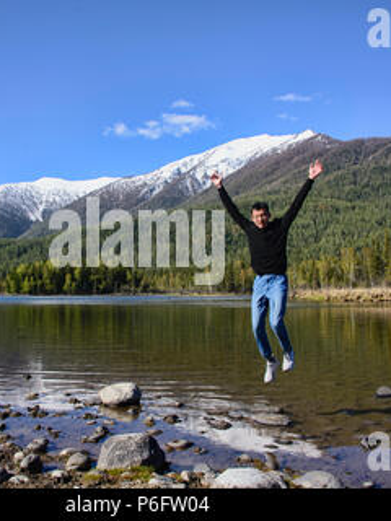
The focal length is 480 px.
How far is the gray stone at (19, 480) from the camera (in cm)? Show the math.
Edge pixels: (8, 480), (30, 480)
Physical size ~ 36.0 cm
Size in pixels = 30 - 8 = 22 px
Depth = focal length * physical size / size in pixels = 480 * 36.0 / 22 = 785.5 cm
